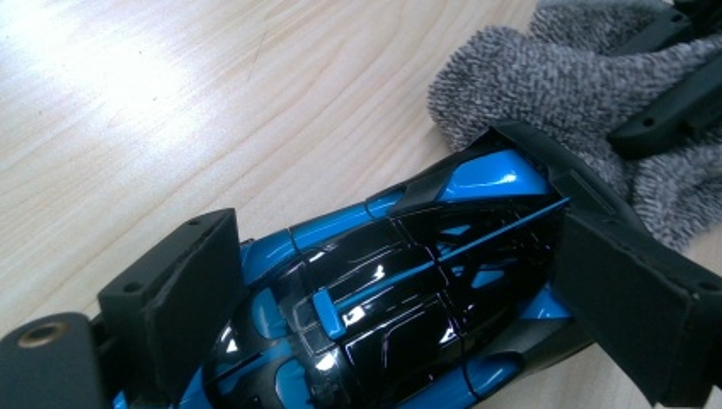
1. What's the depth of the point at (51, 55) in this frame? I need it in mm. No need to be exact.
The camera is separated from the point at (51, 55) by 180 mm.
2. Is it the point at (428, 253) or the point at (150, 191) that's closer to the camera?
Looking at the point at (428, 253) and the point at (150, 191), what sits nearer the lens is the point at (428, 253).
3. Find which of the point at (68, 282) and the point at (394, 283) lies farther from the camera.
In terms of distance to the camera, between the point at (68, 282) and the point at (394, 283) the larger belongs to the point at (68, 282).
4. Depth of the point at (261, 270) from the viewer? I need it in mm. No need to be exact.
From the lens, the point at (261, 270) is about 102 mm away.
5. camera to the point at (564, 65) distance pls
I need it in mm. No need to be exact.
The point at (564, 65) appears at a camera distance of 120 mm.
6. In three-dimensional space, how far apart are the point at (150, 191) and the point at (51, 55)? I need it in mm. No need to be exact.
From the point at (150, 191) to the point at (51, 55) it is 106 mm.
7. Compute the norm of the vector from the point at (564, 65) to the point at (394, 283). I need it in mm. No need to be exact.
The distance separating the point at (564, 65) and the point at (394, 283) is roughly 92 mm.
